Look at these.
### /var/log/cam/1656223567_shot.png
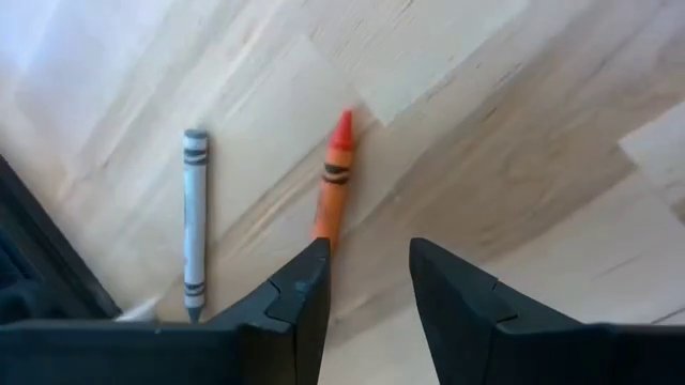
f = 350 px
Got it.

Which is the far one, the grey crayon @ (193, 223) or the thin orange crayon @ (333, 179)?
The grey crayon.
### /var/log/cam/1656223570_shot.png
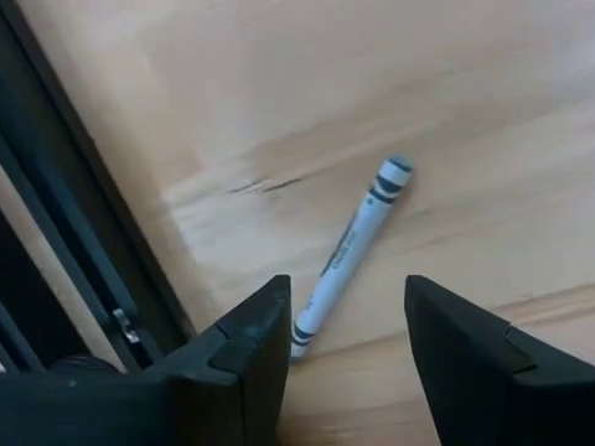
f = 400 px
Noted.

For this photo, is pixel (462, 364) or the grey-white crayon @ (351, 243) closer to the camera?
Closer: pixel (462, 364)
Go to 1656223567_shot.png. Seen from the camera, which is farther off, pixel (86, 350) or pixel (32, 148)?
Pixel (32, 148) is more distant.
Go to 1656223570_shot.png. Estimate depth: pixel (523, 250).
I'd say 11.8 cm.
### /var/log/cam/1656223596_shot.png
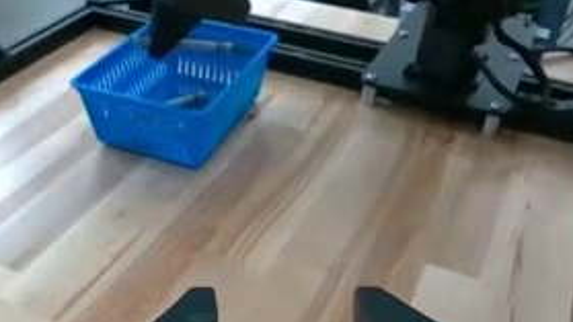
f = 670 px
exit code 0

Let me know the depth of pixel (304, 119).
Roughly 57.8 cm.
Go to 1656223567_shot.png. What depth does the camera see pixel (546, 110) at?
I'd say 9.5 cm.
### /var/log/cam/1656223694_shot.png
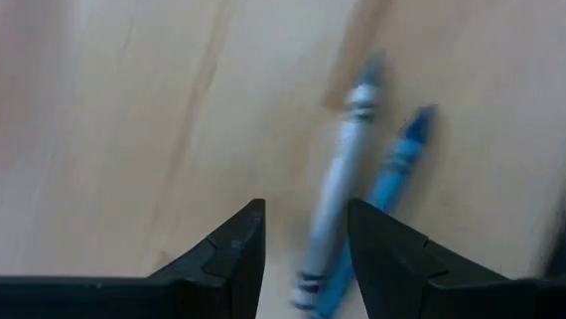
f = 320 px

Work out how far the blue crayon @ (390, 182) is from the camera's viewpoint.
It's 11.1 cm away.
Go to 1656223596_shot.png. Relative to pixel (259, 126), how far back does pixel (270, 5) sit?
Just about 21.1 cm.
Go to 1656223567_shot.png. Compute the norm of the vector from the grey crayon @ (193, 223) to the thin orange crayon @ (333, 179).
Close to 6.8 cm.
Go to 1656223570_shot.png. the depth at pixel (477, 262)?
The depth is 12.2 cm.
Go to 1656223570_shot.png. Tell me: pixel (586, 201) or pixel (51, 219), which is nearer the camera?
Should be pixel (586, 201).
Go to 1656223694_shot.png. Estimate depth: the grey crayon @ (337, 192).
I'd estimate 11.3 cm.
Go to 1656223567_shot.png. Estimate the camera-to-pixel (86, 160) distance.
16.4 cm from the camera.
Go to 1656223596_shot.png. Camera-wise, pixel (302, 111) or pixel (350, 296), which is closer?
Pixel (350, 296) is closer.
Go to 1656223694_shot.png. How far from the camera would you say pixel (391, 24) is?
Close to 11.4 cm.
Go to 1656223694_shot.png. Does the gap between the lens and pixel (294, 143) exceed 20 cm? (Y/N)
N
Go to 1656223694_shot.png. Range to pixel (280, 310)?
12.3 cm from the camera.
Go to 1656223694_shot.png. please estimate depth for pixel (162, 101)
That's 11.7 cm.
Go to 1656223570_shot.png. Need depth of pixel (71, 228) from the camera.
Close to 14.0 cm.
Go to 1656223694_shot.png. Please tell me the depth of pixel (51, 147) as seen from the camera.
Pixel (51, 147) sits about 11.9 cm away.
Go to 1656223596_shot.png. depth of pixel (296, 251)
43.5 cm.
